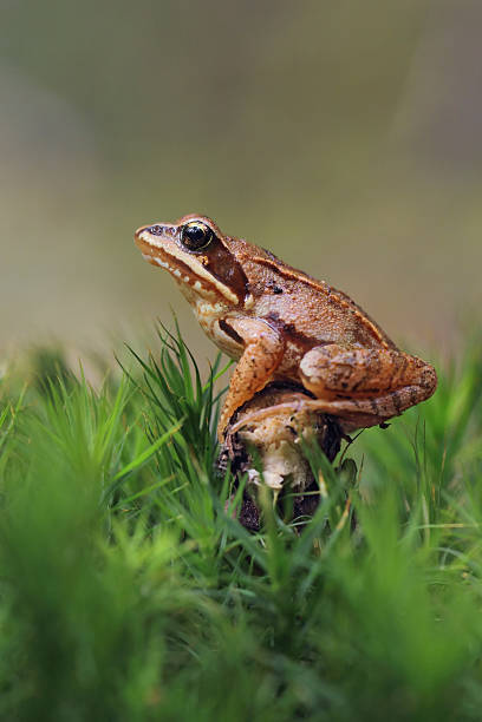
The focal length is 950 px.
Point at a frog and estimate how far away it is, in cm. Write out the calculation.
Location: (286, 327)
Edge pixels: (139, 228), (409, 407)
Size in the image = √((409 - 139)² + (407 - 228)²) = 324 px
True size ≈ 5.3 cm
Distance = focal length × true size / size in the image = 950 × 5.3 / 324 = 15.5 cm
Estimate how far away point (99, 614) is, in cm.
10.0
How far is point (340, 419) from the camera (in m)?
0.14
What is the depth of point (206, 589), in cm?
11.6
